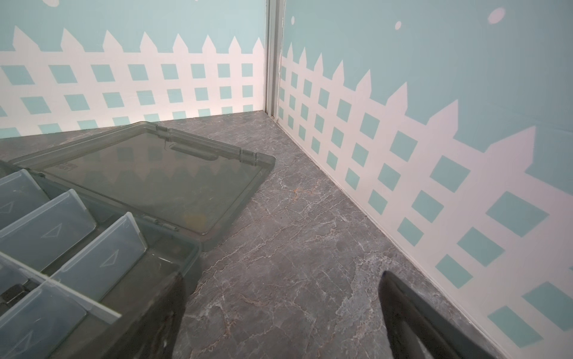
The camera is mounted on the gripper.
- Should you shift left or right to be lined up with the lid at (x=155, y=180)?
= left
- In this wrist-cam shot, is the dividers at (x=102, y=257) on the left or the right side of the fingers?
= left
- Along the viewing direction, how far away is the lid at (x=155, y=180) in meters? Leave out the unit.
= 0.304
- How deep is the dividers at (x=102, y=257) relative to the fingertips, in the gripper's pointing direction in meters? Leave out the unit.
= 0.062
